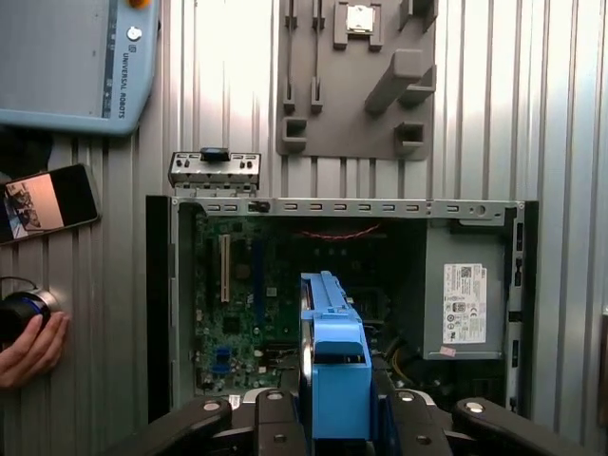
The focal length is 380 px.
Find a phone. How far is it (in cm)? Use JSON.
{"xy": [43, 204], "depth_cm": 48.2}
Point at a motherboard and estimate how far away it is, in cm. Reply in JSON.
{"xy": [237, 294], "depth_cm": 49.0}
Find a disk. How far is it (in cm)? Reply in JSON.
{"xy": [332, 366], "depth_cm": 13.2}
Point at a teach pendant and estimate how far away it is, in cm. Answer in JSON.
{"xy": [66, 57], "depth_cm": 45.8}
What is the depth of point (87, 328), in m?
0.50
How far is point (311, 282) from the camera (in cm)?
24.0
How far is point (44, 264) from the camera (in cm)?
49.6
